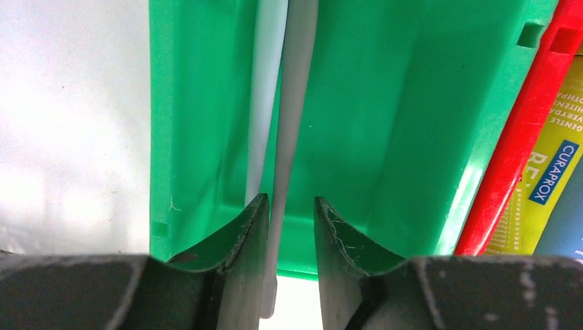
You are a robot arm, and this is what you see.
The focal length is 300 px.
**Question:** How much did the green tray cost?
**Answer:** Can't tell from the photo.

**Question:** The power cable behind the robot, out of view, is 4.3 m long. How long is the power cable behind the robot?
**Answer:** 4.3 m

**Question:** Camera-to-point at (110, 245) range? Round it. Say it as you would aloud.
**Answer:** Twenty-two centimetres.

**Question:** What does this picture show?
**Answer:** A dark two-fingered gripper is over a green plastic tray with two long, thin, pale rods in it, next to a red edge and a yellow and blue package.

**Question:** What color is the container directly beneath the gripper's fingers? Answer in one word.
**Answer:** Green

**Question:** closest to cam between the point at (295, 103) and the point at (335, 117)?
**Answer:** The point at (295, 103).

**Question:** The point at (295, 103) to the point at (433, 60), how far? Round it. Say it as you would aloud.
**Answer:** Seven centimetres.

